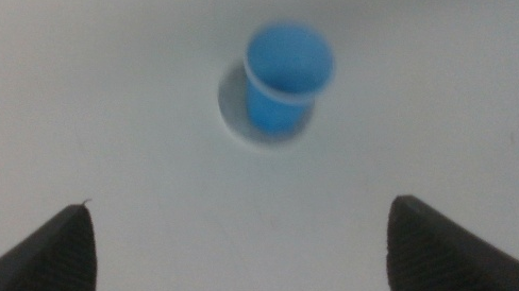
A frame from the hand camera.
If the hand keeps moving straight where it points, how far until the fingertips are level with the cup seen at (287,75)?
Still 28.7 centimetres.
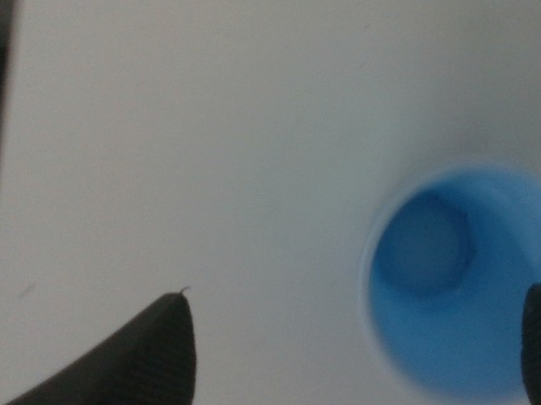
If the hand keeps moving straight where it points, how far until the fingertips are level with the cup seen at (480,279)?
Still 11.0 centimetres.
